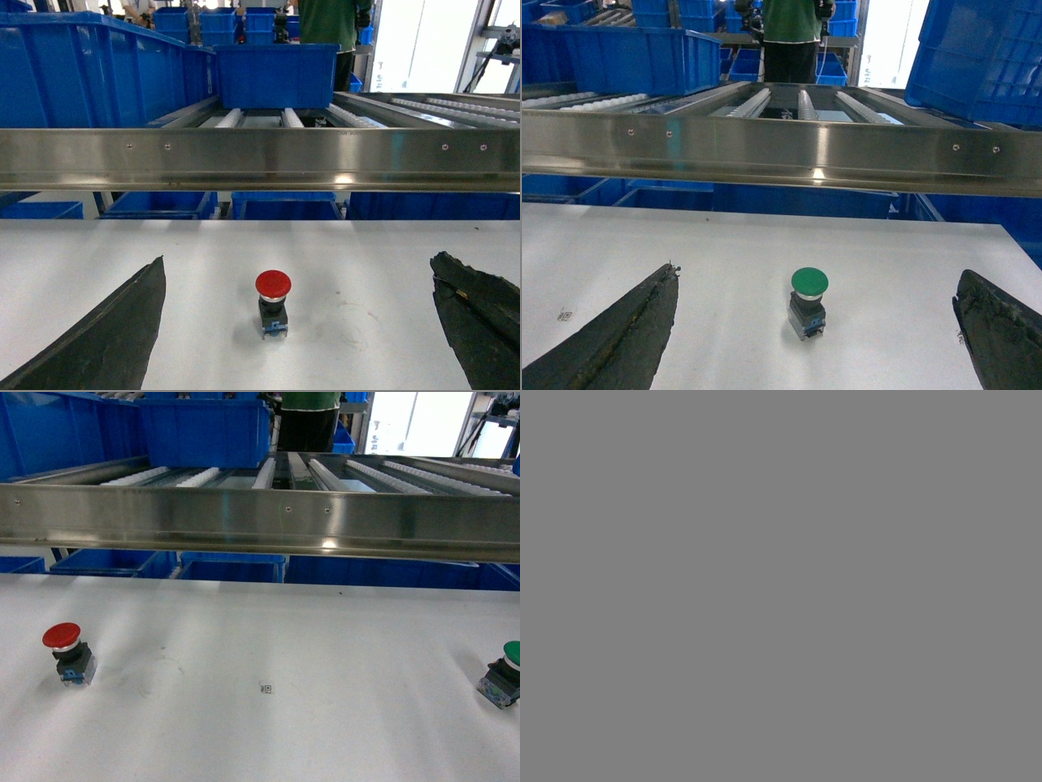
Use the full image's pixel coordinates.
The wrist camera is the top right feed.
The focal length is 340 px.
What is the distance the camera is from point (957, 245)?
528 millimetres

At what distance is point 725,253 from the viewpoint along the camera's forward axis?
1.605 feet

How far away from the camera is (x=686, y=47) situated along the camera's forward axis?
36.57 inches

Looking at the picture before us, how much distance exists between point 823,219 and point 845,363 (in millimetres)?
265

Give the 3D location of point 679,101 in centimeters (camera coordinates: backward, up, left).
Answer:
(-83.4, 23.1, 25.5)

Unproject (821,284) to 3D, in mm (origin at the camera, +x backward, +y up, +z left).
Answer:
(-341, -91, -40)

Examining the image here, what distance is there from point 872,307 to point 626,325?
384 mm

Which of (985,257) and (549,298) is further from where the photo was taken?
(985,257)

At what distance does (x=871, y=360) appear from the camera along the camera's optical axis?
347 mm

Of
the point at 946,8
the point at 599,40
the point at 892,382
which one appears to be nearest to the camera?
the point at 892,382

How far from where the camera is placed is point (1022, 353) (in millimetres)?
74

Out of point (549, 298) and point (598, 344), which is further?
point (549, 298)

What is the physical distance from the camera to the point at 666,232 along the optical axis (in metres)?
0.525

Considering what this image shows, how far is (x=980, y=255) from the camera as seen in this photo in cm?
50.9

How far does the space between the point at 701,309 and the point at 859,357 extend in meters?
0.189

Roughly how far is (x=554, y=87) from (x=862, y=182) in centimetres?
87.9

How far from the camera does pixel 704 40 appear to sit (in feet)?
3.425
